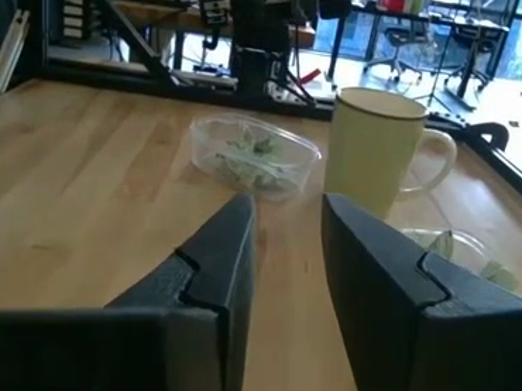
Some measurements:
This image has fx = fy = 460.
1. Should the cup @ (380, 130) go left or right if it is to be horizontally centred in this photo?
Left.
2. Would the robot find the smaller container @ (249, 151) narrow enough for its fingers, which open to 10 in? Return a boolean.
True
3. Look at the cup @ (380, 130): is the smaller container @ (249, 151) to its left or its right in the photo?
Left.
